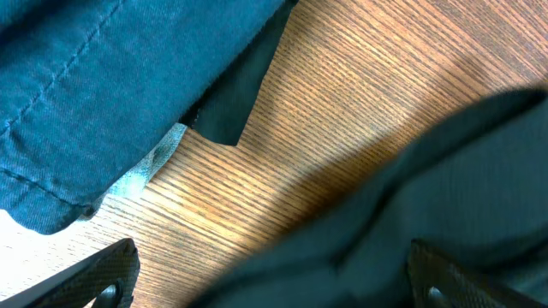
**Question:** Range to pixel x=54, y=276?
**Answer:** about 6.6 centimeters

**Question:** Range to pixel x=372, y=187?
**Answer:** about 13.6 centimeters

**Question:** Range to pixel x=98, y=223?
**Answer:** about 12.0 centimeters

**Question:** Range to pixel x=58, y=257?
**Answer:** about 12.1 centimeters

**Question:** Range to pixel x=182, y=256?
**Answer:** about 13.1 centimeters

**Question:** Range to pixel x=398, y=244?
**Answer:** about 13.8 centimeters

